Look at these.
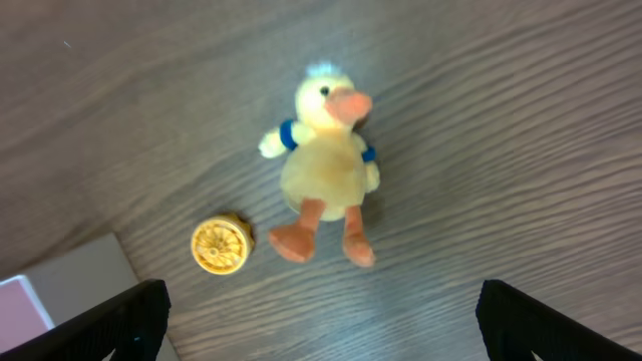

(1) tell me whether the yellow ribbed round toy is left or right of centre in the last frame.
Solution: left
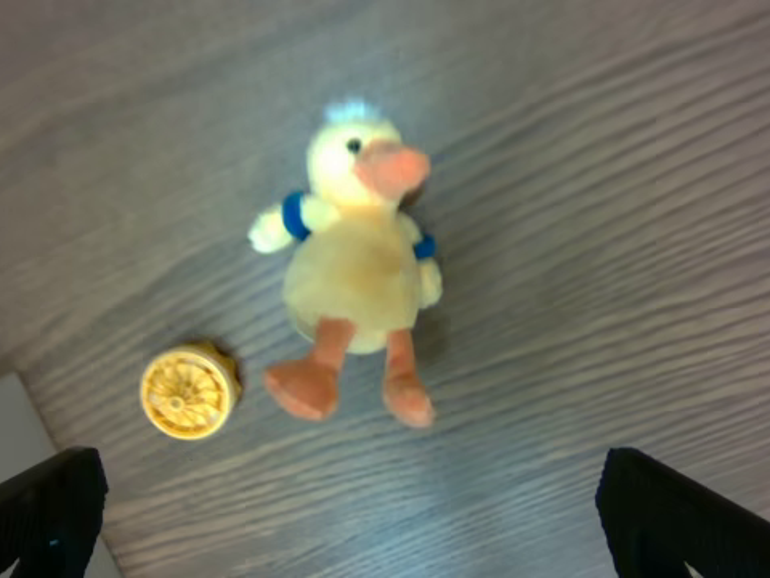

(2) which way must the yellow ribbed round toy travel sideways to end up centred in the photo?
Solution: right
